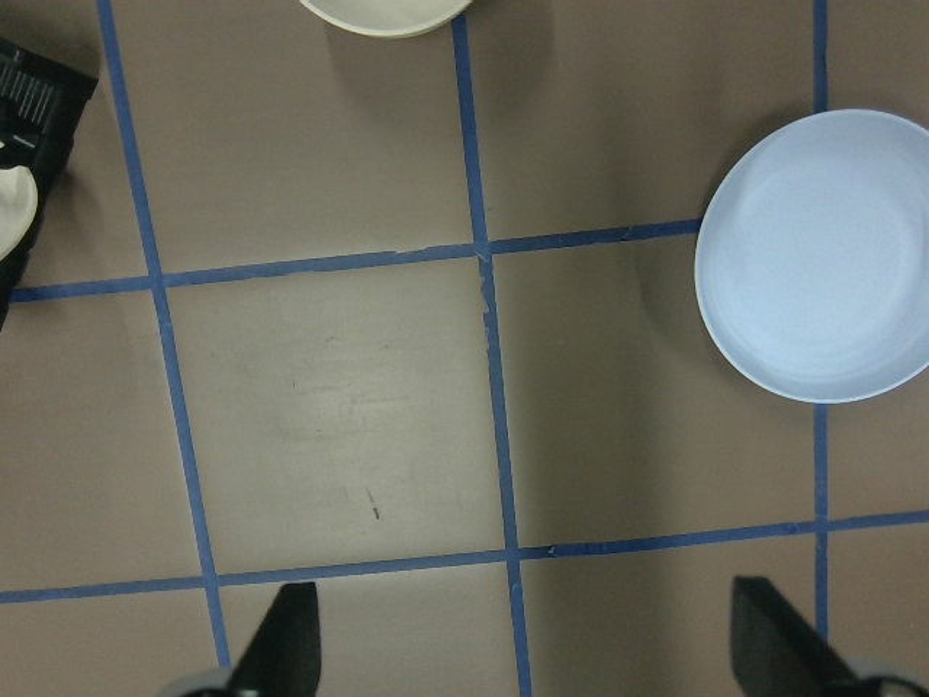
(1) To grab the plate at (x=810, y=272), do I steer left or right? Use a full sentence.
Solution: Relative to the end effector, the plate at (x=810, y=272) falls on the right.
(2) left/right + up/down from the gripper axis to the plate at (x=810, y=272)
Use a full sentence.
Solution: In the gripper's own frame, pointing the fingers straight at the plate at (x=810, y=272) calls for a shift of 231 mm right and 77 mm up.
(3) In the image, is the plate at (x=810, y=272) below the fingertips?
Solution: No.
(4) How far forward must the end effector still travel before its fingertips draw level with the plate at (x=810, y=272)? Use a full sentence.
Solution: The along-axis distance from the fingertips to the plate at (x=810, y=272) works out to 336 mm.
